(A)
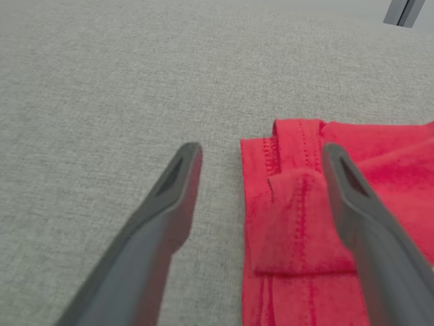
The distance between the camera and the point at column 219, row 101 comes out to 21.1 cm.
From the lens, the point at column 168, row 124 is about 19.6 cm away.
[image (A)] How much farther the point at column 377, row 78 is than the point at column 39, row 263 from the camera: 8.8 cm.
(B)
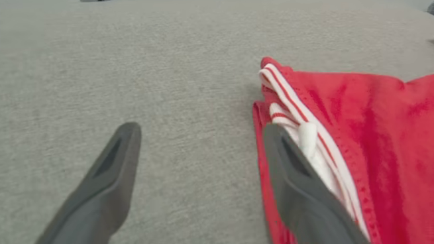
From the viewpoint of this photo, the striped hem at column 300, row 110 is 17.7 cm away.
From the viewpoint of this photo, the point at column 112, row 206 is 7.8 cm away.
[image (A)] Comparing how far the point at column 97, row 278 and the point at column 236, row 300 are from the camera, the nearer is the point at column 97, row 278.
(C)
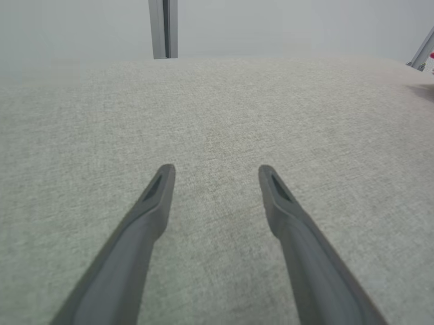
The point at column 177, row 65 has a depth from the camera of 25.9 cm.
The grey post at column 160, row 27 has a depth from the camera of 52.3 cm.
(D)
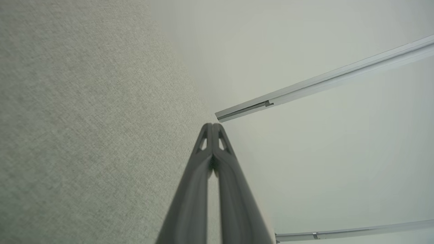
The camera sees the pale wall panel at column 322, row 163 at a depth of 84.6 cm.
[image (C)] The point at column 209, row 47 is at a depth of 60.2 cm.
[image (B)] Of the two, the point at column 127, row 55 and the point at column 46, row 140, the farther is the point at column 127, row 55.
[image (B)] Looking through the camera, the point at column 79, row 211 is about 7.0 cm away.
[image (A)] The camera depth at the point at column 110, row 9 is 30.3 cm.
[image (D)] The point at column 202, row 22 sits 61.1 cm from the camera.
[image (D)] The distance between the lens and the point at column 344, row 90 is 66.5 cm.
